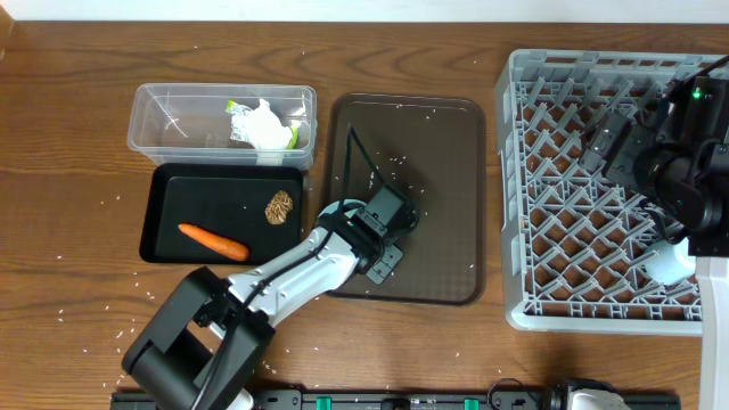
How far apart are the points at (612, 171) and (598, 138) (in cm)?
4.0
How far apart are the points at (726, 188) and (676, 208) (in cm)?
4.3
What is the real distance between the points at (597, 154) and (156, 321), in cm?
48.9
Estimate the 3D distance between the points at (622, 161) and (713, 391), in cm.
24.8
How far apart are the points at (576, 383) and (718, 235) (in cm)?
37.3
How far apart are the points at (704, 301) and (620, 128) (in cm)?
22.0
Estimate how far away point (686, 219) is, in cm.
41.3
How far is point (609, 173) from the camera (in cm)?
56.4
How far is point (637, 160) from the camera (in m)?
0.548
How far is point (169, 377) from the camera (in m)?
0.446
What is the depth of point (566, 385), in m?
0.689
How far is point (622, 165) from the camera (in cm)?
56.0
